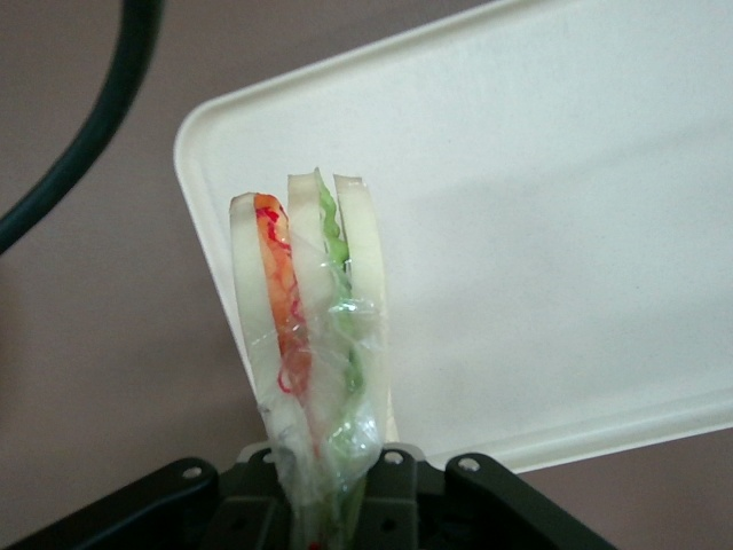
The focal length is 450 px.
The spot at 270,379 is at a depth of 124 millimeters.
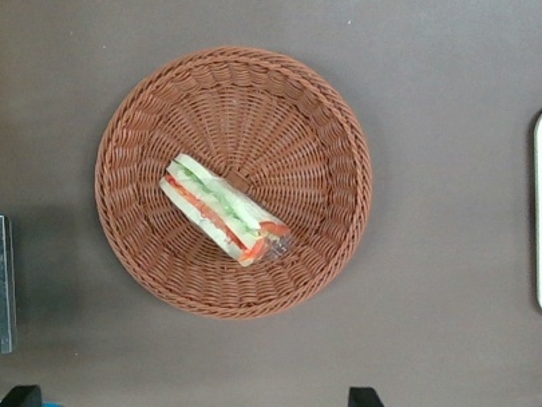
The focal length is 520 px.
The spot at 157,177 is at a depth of 585 millimeters.
